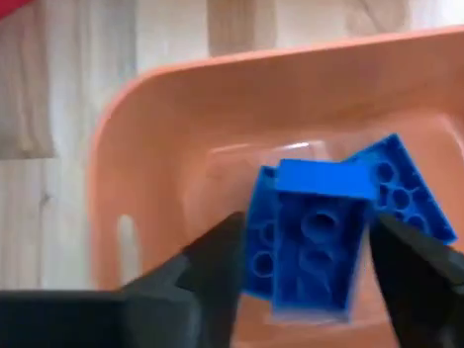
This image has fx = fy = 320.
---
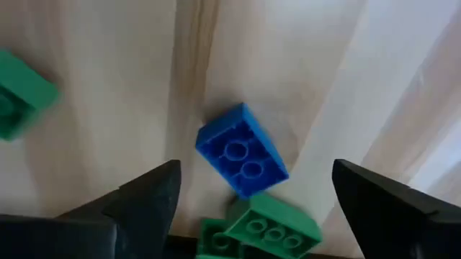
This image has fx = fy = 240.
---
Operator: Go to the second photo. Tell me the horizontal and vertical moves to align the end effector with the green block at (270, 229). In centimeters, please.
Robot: Aiming the tool tip at the green block at (270, 229) without moving forward requires 1.6 cm to the right and 7.3 cm down.
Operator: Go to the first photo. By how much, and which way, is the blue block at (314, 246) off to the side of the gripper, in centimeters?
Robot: I need to move sideways to line up with the blue block at (314, 246), and the move is 0.3 cm to the right.
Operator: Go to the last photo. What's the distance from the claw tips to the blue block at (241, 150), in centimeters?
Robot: Straight-line range from the fingertips to the blue block at (241, 150): 2.8 cm.
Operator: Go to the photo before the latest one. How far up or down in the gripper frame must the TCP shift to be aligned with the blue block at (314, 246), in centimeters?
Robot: The gripper's vertical error to the blue block at (314, 246), expressed in its own frame, is 0.6 cm down.
